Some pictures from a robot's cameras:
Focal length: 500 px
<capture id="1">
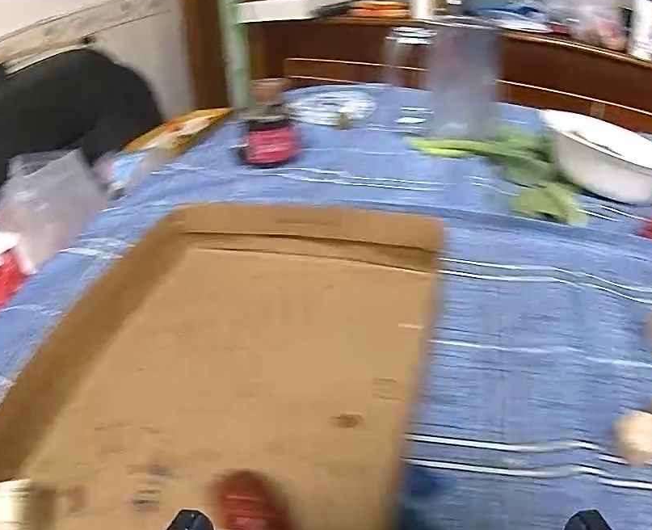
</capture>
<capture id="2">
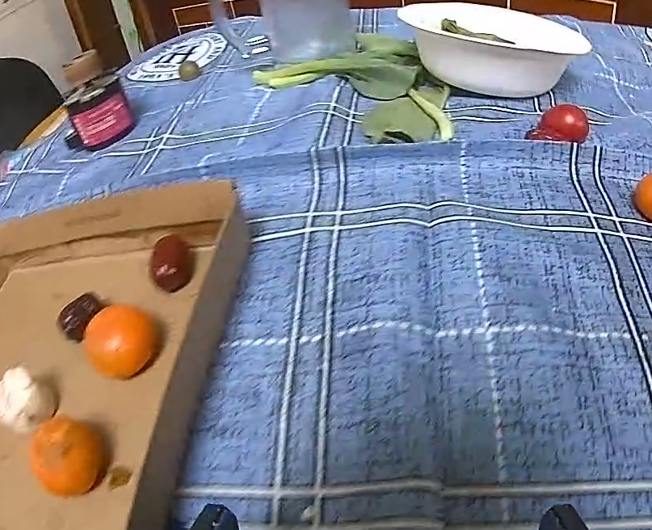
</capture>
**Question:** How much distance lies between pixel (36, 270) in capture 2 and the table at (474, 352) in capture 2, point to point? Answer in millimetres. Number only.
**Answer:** 282

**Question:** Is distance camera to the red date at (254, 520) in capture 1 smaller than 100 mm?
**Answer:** no

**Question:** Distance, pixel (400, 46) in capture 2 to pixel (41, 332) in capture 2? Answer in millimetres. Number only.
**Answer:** 360

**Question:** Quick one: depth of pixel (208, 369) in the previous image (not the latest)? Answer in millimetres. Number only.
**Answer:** 269

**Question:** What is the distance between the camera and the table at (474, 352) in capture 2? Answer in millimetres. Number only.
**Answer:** 194

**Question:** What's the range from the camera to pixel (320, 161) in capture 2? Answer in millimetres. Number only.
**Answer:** 297

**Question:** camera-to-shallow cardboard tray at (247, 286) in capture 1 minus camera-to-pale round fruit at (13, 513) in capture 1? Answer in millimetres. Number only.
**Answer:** 161

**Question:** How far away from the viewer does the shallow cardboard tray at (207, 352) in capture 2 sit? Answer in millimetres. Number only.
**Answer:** 206

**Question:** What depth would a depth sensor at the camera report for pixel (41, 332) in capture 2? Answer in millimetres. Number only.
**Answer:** 252

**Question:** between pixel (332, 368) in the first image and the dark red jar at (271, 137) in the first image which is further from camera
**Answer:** dark red jar at (271, 137) in the first image

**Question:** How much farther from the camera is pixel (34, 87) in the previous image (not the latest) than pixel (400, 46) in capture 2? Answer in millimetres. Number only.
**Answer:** 619

